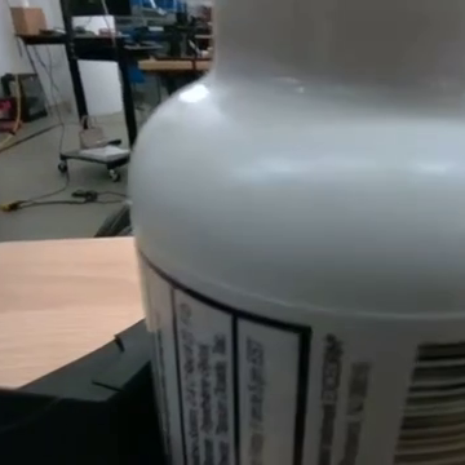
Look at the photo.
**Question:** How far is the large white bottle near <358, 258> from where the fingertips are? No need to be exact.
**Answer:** Approximately 0.07 m

